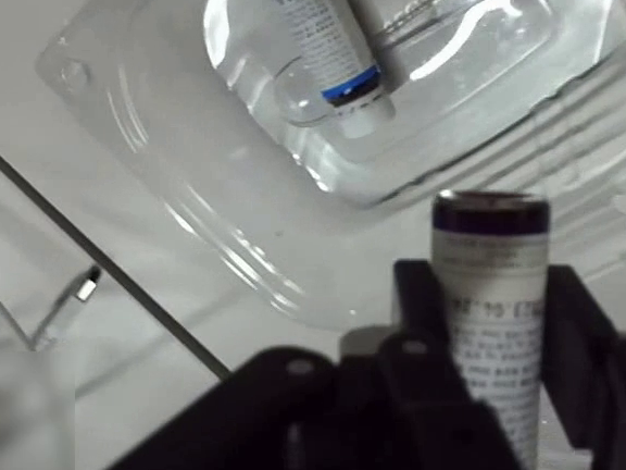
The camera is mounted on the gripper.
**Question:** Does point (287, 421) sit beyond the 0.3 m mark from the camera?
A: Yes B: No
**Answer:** B

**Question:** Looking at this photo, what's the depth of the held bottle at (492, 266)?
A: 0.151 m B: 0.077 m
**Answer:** A

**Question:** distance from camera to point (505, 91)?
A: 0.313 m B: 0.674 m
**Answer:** A

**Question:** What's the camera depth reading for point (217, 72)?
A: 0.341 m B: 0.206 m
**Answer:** A

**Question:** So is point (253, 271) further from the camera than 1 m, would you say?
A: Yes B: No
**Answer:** B

